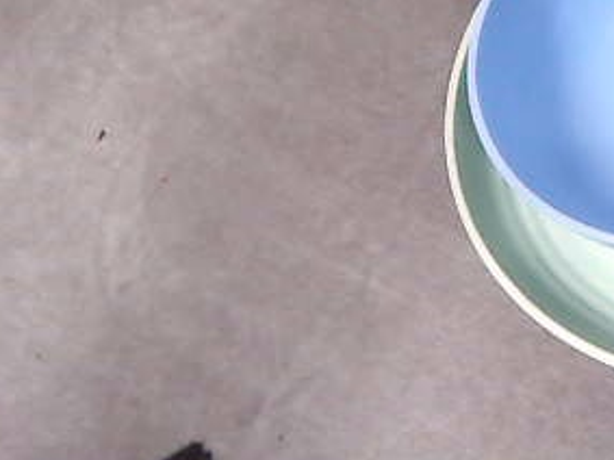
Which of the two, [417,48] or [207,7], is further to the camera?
[207,7]

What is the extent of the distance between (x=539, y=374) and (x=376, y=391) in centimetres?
5.9

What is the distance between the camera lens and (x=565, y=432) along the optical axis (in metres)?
0.311

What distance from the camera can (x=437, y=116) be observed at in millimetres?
376

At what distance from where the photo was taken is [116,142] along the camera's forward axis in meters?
0.439

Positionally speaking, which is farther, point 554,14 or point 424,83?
point 424,83

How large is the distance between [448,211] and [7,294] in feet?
0.633

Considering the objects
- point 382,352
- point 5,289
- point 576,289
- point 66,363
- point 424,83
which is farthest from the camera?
point 5,289

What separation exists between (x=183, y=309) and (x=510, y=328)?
5.20 inches

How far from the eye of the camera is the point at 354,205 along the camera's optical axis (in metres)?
0.377

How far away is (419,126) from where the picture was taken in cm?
37.7

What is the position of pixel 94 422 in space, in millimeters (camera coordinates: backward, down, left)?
(-393, 74, 80)

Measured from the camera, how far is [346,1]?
0.413 meters

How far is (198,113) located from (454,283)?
5.56 inches

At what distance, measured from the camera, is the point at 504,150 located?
0.304m

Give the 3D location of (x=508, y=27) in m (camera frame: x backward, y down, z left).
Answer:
(-0.324, -0.069, -0.068)

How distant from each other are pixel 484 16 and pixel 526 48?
0.023 metres

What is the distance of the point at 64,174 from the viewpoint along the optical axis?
0.445 meters

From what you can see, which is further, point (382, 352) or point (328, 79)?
point (328, 79)

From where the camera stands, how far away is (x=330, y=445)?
34.6 centimetres

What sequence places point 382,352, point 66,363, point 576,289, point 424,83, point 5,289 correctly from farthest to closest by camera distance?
1. point 5,289
2. point 66,363
3. point 424,83
4. point 382,352
5. point 576,289

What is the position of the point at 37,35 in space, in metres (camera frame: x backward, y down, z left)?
(-0.484, -0.090, 0.123)

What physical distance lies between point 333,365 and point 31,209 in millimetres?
165
